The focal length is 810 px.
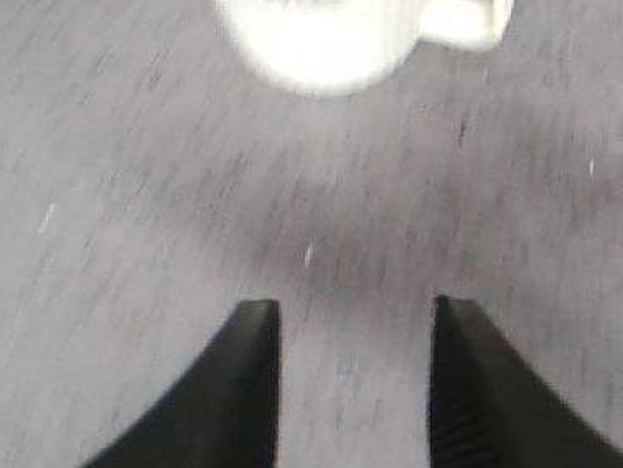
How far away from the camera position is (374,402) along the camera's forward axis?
0.259 meters

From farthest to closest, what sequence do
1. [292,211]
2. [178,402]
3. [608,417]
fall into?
[292,211] > [608,417] > [178,402]

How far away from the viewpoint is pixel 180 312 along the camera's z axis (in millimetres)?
272

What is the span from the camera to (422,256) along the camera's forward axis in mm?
270

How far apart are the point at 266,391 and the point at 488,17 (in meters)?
0.213

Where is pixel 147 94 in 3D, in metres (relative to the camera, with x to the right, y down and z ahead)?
(-0.060, -0.051, 0.297)

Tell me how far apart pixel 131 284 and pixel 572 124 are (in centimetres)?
16.1

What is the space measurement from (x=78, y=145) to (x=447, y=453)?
0.728ft

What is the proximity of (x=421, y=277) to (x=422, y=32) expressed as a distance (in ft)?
0.289

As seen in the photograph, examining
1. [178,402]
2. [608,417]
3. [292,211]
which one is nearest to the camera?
[178,402]

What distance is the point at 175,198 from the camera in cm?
28.3

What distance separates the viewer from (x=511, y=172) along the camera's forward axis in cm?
27.6

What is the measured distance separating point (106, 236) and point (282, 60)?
0.085 metres

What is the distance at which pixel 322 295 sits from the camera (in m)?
0.269

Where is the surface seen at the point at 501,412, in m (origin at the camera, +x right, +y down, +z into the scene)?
(0.019, 0.018, 0.084)

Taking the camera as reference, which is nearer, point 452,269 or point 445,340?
point 445,340

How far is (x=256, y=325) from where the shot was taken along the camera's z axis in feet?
0.342

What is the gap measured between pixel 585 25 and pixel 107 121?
0.583 feet

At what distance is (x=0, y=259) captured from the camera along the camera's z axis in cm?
28.3

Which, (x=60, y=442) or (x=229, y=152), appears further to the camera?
(x=229, y=152)

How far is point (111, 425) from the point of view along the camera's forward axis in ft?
0.868

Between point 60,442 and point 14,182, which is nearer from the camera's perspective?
point 60,442

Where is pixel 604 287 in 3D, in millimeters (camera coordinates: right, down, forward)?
(95, 17, 262)
